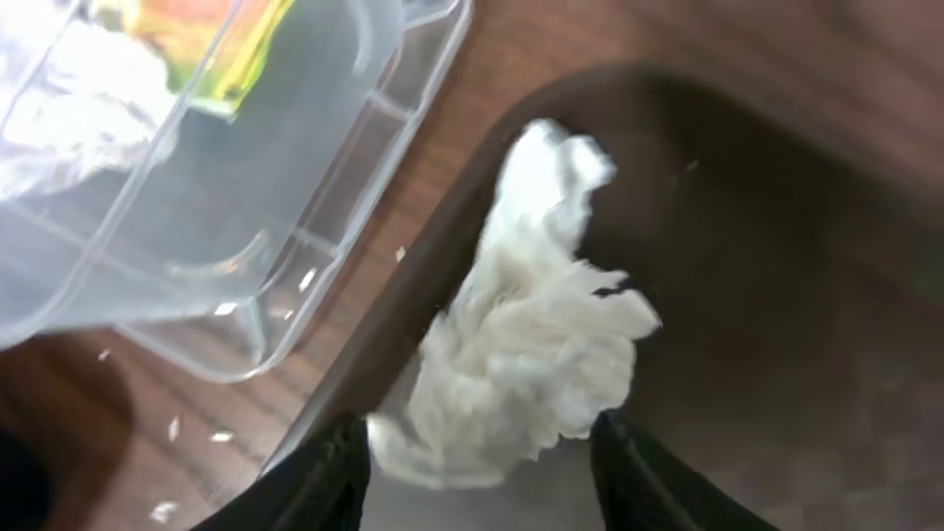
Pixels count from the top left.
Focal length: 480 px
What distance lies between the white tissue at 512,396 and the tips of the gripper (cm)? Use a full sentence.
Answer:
The gap between the jaw tips and the white tissue at 512,396 is about 1.2 centimetres.
